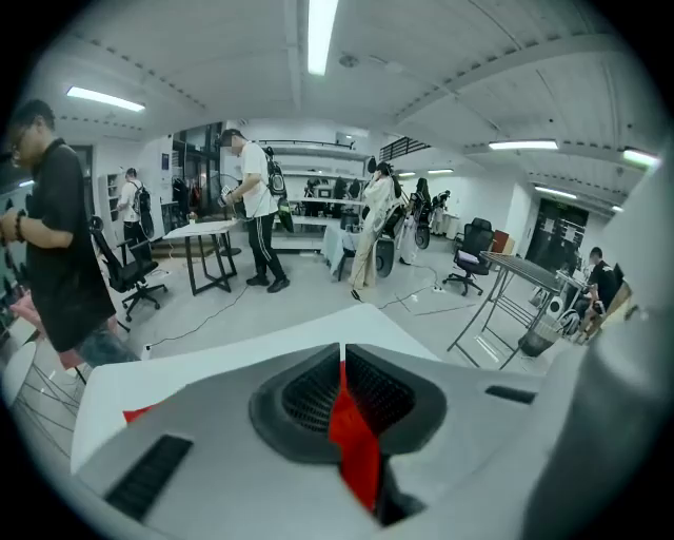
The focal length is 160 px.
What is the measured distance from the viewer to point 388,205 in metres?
1.567

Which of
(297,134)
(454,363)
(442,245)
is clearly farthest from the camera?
(297,134)

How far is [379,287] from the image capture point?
82.56 inches

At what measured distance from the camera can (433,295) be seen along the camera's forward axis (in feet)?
6.483

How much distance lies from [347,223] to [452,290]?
6.181 ft

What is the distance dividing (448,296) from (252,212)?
262.5cm

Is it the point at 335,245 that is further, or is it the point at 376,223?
the point at 335,245

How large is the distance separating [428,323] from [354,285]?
0.960m

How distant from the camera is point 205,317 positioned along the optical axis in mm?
1245

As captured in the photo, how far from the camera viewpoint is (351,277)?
6.651 feet

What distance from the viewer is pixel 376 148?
2.783 m

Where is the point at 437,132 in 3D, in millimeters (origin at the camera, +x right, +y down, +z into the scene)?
(2165, -2977, 2569)

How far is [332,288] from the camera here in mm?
1975

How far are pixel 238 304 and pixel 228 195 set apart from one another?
1090mm

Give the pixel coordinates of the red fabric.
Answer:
(353, 444)

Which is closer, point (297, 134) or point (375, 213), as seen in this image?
point (375, 213)

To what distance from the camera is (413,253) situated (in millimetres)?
2996

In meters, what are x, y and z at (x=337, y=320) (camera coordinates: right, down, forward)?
(-0.006, 0.142, 0.406)
